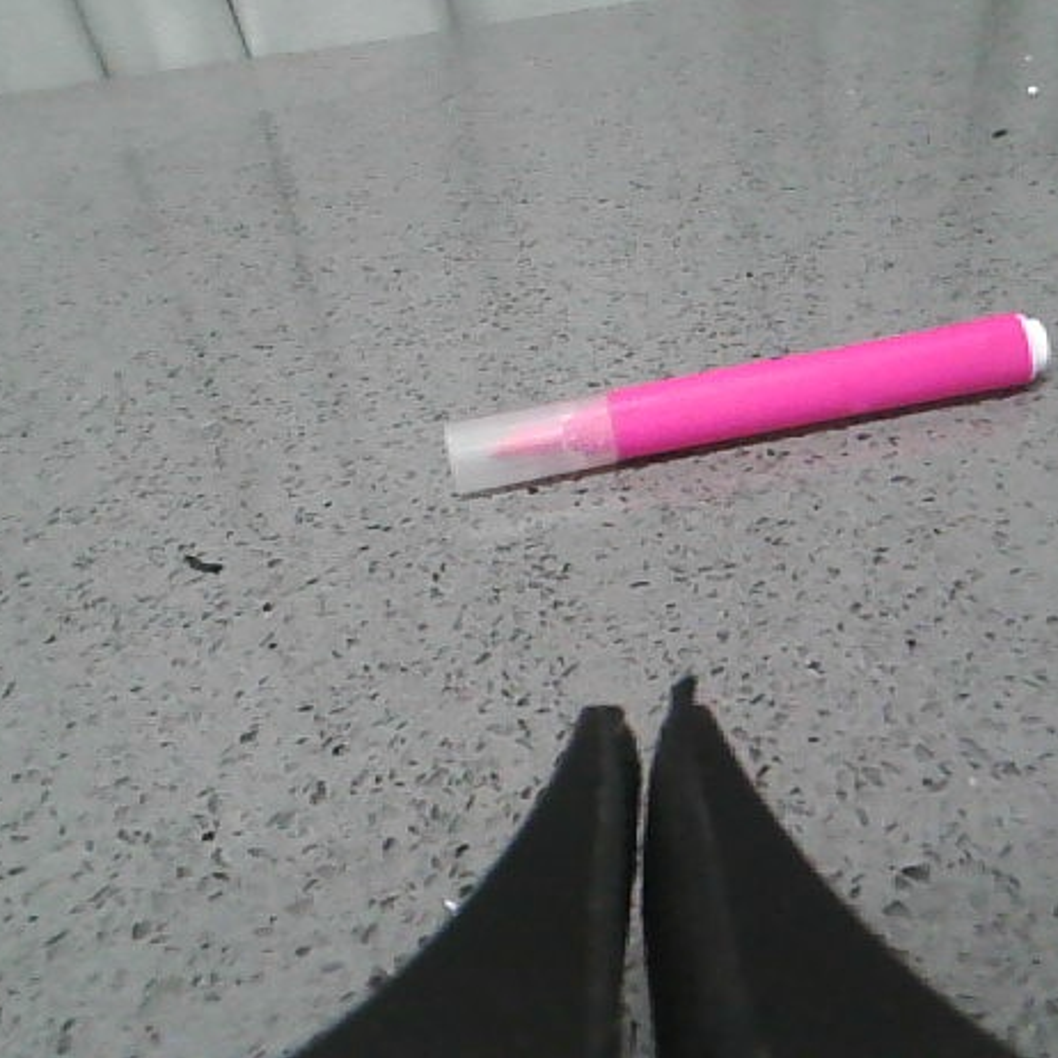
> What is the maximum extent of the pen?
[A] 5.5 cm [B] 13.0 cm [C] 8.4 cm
[B] 13.0 cm
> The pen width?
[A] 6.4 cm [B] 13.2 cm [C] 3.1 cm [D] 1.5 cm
[D] 1.5 cm
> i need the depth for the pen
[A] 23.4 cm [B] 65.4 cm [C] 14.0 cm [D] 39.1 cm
[A] 23.4 cm
